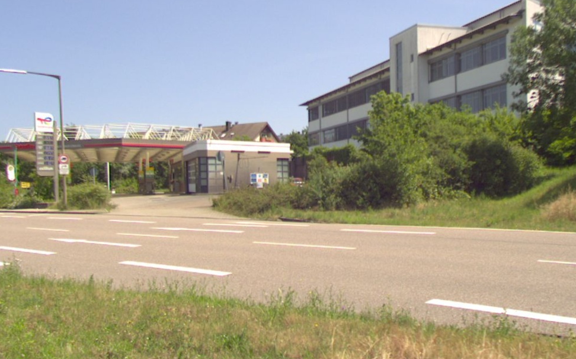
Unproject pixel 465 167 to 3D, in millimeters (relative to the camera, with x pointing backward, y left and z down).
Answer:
(-29125, -8776, -575)

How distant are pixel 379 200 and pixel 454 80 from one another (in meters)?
34.9

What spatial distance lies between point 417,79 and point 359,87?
1724 centimetres

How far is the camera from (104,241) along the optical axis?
18001 mm

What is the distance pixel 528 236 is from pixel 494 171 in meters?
18.2

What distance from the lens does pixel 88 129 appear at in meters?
59.4

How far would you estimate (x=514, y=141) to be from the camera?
40114mm

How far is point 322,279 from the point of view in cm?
923

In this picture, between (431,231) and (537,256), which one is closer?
(537,256)

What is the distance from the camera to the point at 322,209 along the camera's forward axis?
1011 inches

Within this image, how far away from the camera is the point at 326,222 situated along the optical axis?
22.4 m

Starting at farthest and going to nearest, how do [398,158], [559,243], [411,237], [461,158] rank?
1. [461,158]
2. [398,158]
3. [411,237]
4. [559,243]

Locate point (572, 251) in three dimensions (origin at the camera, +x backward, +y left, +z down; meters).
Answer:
(-11.42, -5.53, 1.37)

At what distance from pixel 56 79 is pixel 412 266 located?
34.0 m

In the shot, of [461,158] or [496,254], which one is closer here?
[496,254]

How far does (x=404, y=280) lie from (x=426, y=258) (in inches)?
97.0

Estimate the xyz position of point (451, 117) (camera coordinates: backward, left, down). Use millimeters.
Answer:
(-42860, -11888, -4307)

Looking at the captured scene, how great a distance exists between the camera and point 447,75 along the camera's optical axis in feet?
190

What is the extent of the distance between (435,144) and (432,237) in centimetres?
1657

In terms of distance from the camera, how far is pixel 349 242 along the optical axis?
14.7 m

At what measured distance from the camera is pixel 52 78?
38.3m

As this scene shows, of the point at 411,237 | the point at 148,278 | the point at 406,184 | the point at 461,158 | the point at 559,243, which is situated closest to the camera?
the point at 148,278

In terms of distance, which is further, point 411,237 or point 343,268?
point 411,237
